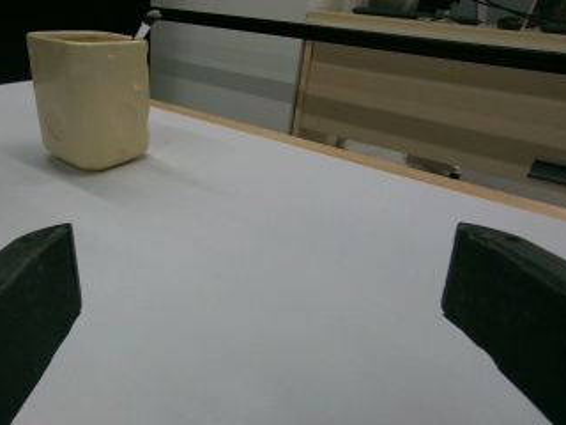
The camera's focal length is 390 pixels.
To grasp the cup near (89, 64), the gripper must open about 10 centimeters.
